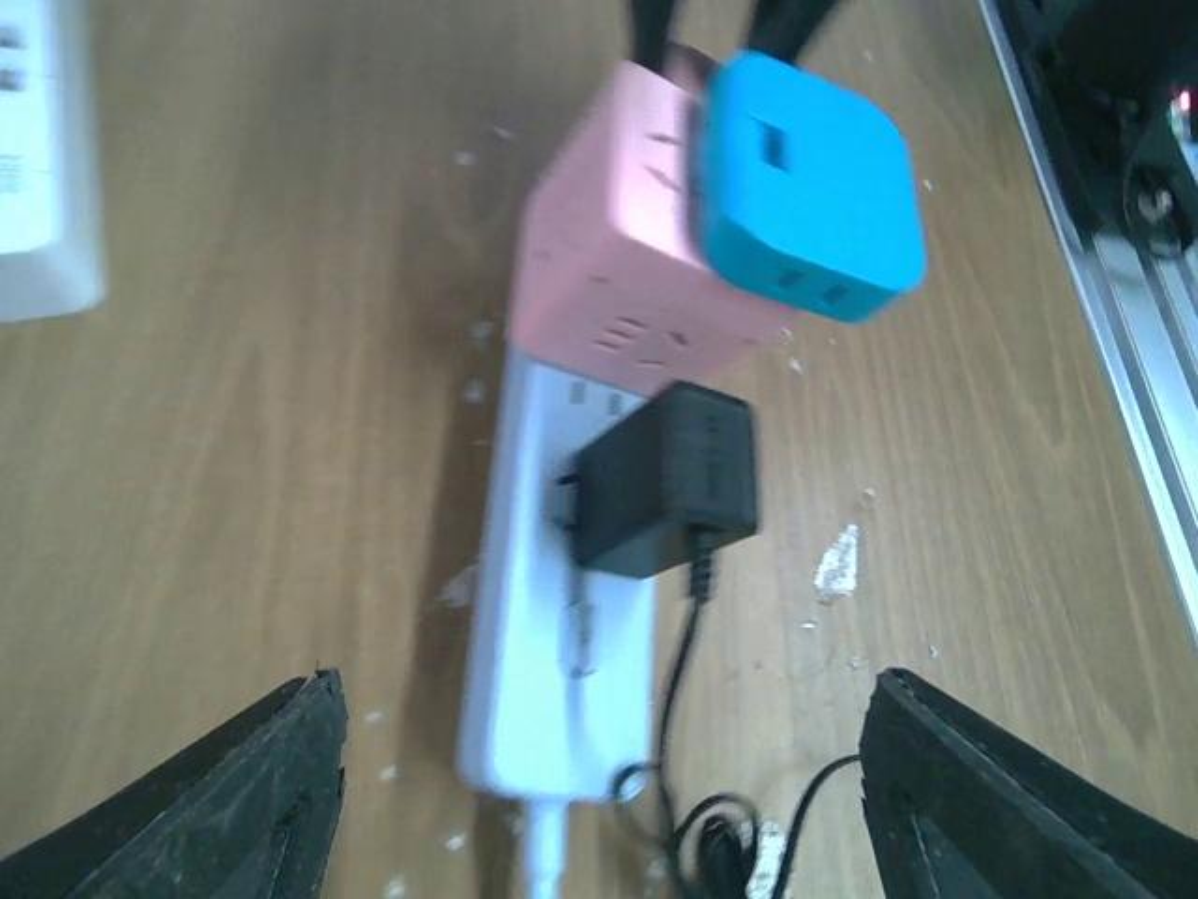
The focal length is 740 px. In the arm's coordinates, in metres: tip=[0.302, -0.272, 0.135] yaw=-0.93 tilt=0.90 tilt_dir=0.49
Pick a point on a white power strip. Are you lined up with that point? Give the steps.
White power strip: pixel (558, 665)
Spot straight below the gripper: (536, 759)
Error right in the image ≈ 0.005 m
Error up in the image ≈ 0.022 m
Image right, in the arm's axes = (cos(yaw), sin(yaw)) = (cos(-0.93), sin(-0.93)) = (0.598, -0.802)
Image up, in the arm's axes = (-sin(yaw), cos(yaw)) = (0.802, 0.598)
Move = error right × image right + error up × image up = 0.005 × (0.598, -0.802) + 0.022 × (0.802, 0.598) = (0.021, 0.009) m
New position = tip + move = (0.302, -0.272) + (0.021, 0.009) = (0.323, -0.263) m
Distance to move = √(0.021² + 0.009²) = 0.023 m
Lined up (within 0.02 m)? 0.023 ≥ 0.02, so no
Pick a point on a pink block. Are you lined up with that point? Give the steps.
Pink block: pixel (618, 300)
Spot straight below the gripper: (536, 759)
Error right in the image ≈ 0.014 m
Error up in the image ≈ 0.103 m
Image right, in the arm's axes = (cos(yaw), sin(yaw)) = (cos(-0.93), sin(-0.93)) = (0.598, -0.802)
Image up, in the arm's axes = (-sin(yaw), cos(yaw)) = (0.802, 0.598)
Move = error right × image right + error up × image up = 0.014 × (0.598, -0.802) + 0.103 × (0.802, 0.598) = (0.091, 0.050) m
New position = tip + move = (0.302, -0.272) + (0.091, 0.050) = (0.393, -0.222) m
Distance to move = √(0.091² + 0.050²) = 0.104 m
Lined up (within 0.02 m)? 0.104 ≥ 0.02, so no
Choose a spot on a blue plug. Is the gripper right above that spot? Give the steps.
Blue plug: pixel (809, 210)
Spot straight below the gripper: (536, 759)
Error right in the image ≈ 0.053 m
Error up in the image ≈ 0.113 m
Image right, in the arm's axes = (cos(yaw), sin(yaw)) = (cos(-0.93), sin(-0.93)) = (0.598, -0.802)
Image up, in the arm's axes = (-sin(yaw), cos(yaw)) = (0.802, 0.598)
Move = error right × image right + error up × image up = 0.053 × (0.598, -0.802) + 0.113 × (0.802, 0.598) = (0.122, 0.025) m
New position = tip + move = (0.302, -0.272) + (0.122, 0.025) = (0.424, -0.247) m
Distance to move = √(0.122² + 0.025²) = 0.125 m
Lined up (within 0.02 m)? 0.125 ≥ 0.02, so no
